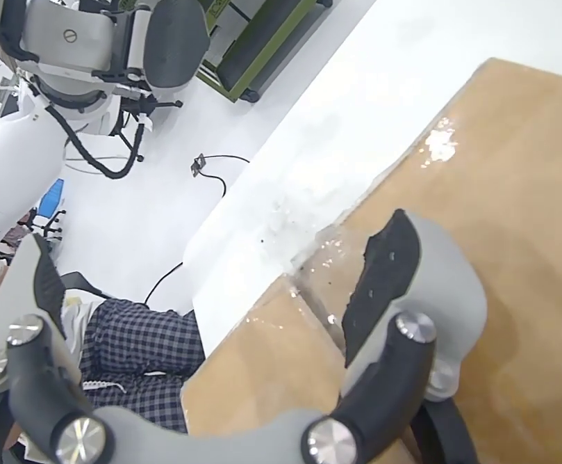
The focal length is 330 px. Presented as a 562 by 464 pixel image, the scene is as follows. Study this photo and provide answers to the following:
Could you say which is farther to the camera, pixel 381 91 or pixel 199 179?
pixel 199 179

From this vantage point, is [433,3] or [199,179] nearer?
[433,3]

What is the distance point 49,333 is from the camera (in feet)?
0.24

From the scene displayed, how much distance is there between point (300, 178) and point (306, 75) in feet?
4.06

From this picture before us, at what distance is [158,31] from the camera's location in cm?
19.8

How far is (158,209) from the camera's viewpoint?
2057mm

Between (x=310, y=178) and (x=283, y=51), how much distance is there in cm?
140.2

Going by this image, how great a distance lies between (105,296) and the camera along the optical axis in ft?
3.09

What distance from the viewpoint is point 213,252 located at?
20.29 inches

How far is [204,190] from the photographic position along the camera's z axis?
1768 millimetres

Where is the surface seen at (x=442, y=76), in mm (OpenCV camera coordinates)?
(147, -143, 322)

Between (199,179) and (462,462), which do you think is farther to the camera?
(199,179)

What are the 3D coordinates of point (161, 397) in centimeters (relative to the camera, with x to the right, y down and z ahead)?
(-26.6, 37.0, 70.8)

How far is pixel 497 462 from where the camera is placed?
101 mm

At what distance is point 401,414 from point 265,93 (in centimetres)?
174.3

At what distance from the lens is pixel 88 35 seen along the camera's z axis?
0.659ft

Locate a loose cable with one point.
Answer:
(212, 176)

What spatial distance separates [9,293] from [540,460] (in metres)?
0.15
